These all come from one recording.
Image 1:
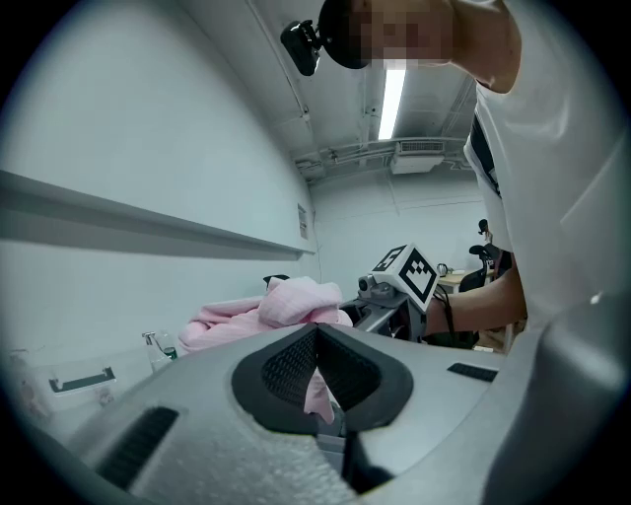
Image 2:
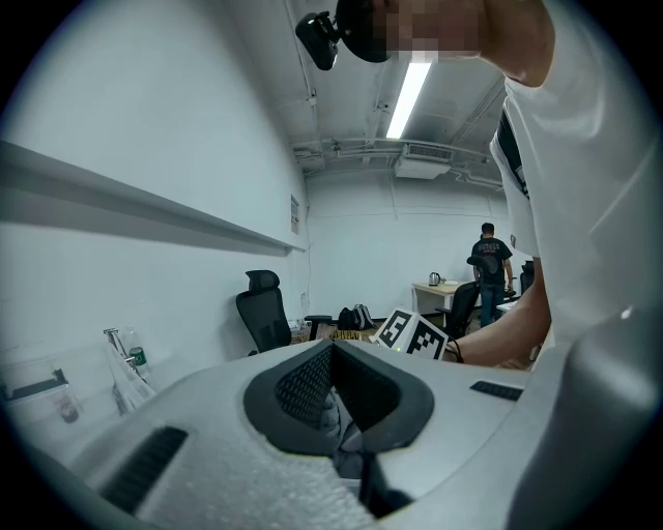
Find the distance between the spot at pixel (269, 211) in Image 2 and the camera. 4.5 ft.
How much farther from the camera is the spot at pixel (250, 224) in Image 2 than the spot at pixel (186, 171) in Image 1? 1.6 ft.
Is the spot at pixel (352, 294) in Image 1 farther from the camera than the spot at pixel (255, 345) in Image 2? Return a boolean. True
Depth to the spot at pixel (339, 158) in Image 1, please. 7.0 ft.
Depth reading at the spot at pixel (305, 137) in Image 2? 5.5 ft.
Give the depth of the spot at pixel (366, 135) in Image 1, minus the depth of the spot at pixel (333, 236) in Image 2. -2.7 ft.
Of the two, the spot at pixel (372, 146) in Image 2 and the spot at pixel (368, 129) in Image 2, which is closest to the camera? The spot at pixel (368, 129) in Image 2.
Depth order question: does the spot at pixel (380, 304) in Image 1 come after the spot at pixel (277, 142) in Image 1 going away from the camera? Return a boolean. False
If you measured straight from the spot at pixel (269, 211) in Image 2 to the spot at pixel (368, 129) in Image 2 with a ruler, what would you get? 5.6 ft.
